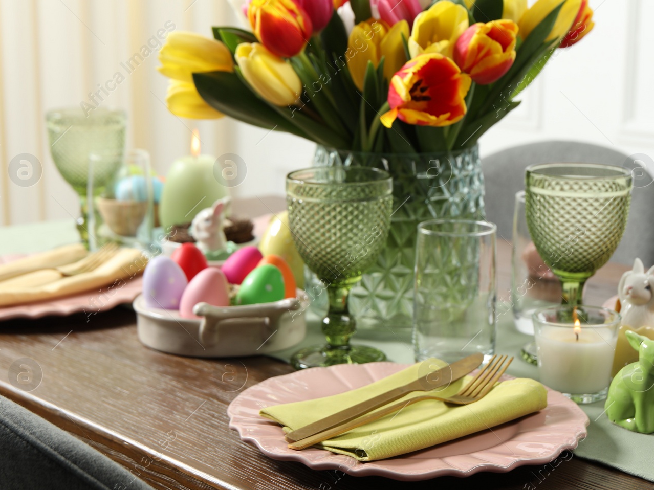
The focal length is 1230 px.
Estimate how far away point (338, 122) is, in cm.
111.8
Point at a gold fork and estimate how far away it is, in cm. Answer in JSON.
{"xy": [458, 400], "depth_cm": 92.5}
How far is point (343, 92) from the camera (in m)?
1.092
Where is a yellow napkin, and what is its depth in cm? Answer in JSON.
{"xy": [411, 417], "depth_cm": 90.9}
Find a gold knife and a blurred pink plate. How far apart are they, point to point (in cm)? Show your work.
Gold knife: pixel (392, 395), depth ≈ 90.6 cm
Blurred pink plate: pixel (414, 465), depth ≈ 84.1 cm
Gap across the image ≈ 4.3 cm
Depth gap = 90.6 - 84.1 = 6.5 cm
Total distance = √(gap across the image² + depth gap²) = √(4.3² + 6.5²) = 7.8 cm
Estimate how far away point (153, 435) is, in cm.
92.1
